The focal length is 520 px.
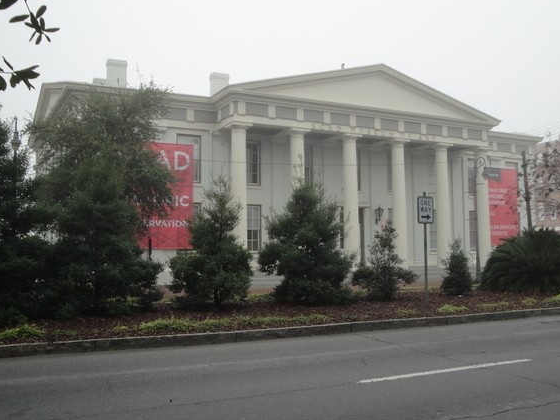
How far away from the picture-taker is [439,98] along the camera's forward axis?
32392 mm

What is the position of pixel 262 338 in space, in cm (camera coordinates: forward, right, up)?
(1024, -34, -252)

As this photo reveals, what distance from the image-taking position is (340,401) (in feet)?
19.0

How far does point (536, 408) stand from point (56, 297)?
898 cm

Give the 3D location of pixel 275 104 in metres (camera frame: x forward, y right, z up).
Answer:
(27.43, -0.24, 5.52)

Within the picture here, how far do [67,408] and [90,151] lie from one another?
12.9 metres

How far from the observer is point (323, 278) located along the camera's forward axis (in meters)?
13.7

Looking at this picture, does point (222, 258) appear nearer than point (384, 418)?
No

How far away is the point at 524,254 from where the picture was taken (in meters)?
17.1

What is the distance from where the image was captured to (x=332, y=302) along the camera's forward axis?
13522 mm

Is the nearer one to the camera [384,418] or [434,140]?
[384,418]

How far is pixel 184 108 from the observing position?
2745 cm

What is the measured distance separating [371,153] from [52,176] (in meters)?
21.1

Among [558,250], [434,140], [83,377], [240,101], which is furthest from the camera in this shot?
[434,140]

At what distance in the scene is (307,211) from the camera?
14325 mm

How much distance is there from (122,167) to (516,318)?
11446 mm

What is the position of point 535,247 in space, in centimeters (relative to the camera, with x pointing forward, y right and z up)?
(1710, 832, -122)

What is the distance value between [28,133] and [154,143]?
456cm

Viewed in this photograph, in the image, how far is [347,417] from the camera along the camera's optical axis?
5.23 meters

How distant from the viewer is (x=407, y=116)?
3113cm

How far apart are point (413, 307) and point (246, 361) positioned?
682 cm

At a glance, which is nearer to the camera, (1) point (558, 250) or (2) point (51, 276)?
(2) point (51, 276)

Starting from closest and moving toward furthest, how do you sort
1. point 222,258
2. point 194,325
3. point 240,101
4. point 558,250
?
1. point 194,325
2. point 222,258
3. point 558,250
4. point 240,101
